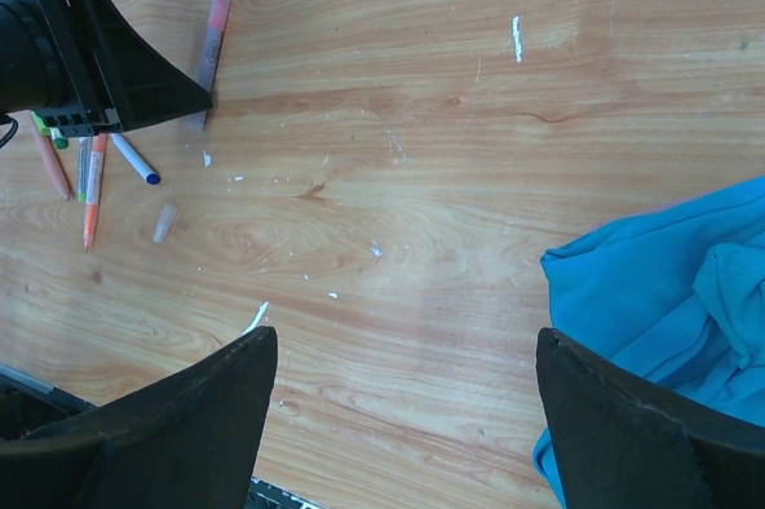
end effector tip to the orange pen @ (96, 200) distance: 43 cm.
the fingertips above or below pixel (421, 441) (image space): Above.
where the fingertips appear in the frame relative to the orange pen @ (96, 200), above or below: Below.
